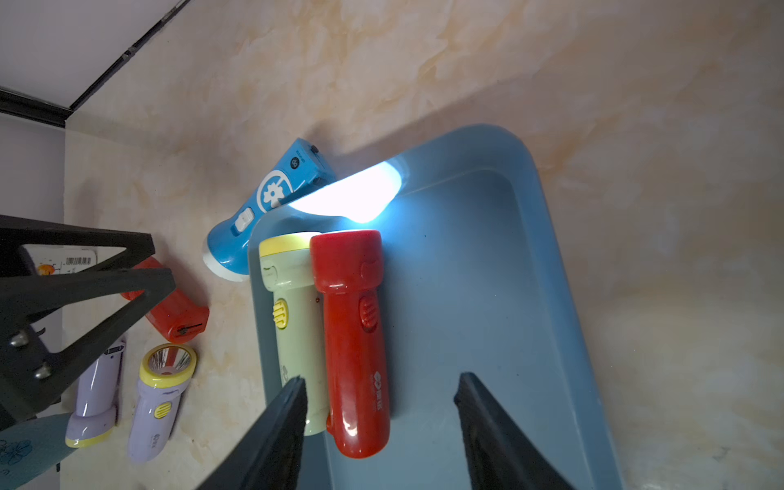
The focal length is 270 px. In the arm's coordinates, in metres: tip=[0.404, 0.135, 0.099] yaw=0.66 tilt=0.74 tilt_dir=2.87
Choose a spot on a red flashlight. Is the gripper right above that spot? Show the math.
Red flashlight: at (347, 256)
Going straight down, the gripper lands at: (451, 338)
Offset right in the image ~ -0.049 m
Offset up in the image ~ 0.047 m
Image right, in the arm's axes = (cos(yaw), sin(yaw)) = (cos(0.66), sin(0.66)) = (0.790, 0.613)
Image up, in the arm's axes = (-sin(yaw), cos(yaw)) = (-0.613, 0.790)
Move = offset right * image right + offset up * image up = -0.049 * (0.790, 0.613) + 0.047 * (-0.613, 0.790) = (-0.068, 0.007) m
Target = tip + move = (0.404, 0.135) + (-0.068, 0.007) = (0.336, 0.142) m
Distance to move = sqrt((-0.068)**2 + 0.007**2) = 0.068 m
Lined up (within 0.02 m)? 0.068 >= 0.02, so no
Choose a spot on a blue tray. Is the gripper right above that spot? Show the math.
Blue tray: at (477, 307)
Going straight down, the gripper lands at: (451, 338)
Offset right in the image ~ 0.017 m
Offset up in the image ~ 0.019 m
Image right, in the arm's axes = (cos(yaw), sin(yaw)) = (cos(0.66), sin(0.66)) = (0.790, 0.613)
Image up, in the arm's axes = (-sin(yaw), cos(yaw)) = (-0.613, 0.790)
Move = offset right * image right + offset up * image up = 0.017 * (0.790, 0.613) + 0.019 * (-0.613, 0.790) = (0.002, 0.025) m
Target = tip + move = (0.404, 0.135) + (0.002, 0.025) = (0.406, 0.160) m
Distance to move = sqrt(0.002**2 + 0.025**2) = 0.025 m
Lined up (within 0.02 m)? 0.025 >= 0.02, so no
